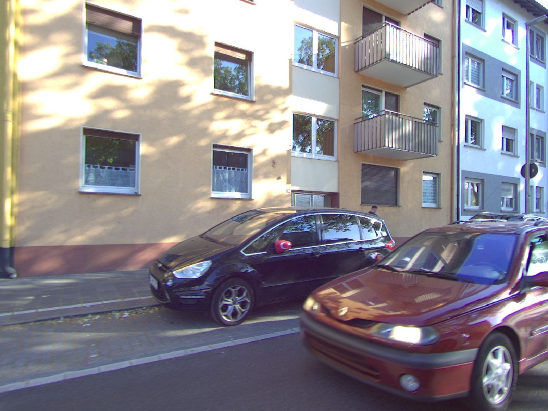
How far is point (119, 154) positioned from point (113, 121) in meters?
4.77

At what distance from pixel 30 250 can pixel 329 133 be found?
9508mm

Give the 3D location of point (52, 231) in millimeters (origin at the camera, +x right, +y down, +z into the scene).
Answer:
(-4879, 538, 7219)

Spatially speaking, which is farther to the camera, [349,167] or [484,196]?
[484,196]

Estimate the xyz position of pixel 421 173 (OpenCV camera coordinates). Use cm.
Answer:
(630, -133, 1472)

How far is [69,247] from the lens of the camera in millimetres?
7380

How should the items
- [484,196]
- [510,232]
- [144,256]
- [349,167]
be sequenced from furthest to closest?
1. [484,196]
2. [349,167]
3. [144,256]
4. [510,232]

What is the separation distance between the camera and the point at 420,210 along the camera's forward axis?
14291 mm

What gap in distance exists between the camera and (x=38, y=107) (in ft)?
23.2

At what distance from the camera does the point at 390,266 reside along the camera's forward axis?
4.01m

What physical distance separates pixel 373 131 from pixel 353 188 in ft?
6.68

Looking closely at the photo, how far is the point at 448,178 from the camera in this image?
604 inches

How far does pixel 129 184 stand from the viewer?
325 inches

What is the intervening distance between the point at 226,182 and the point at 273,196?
152cm

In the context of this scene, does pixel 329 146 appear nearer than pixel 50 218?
No

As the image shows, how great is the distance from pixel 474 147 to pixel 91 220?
16.7 m

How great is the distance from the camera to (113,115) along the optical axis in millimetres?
7960

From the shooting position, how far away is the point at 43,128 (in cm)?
716

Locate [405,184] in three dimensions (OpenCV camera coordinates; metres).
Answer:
(5.29, -0.81, 13.81)

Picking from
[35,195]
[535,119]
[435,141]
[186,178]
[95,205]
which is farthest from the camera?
[535,119]

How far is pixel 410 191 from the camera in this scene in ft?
45.8

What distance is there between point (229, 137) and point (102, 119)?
3290 millimetres

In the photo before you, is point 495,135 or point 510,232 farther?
point 495,135
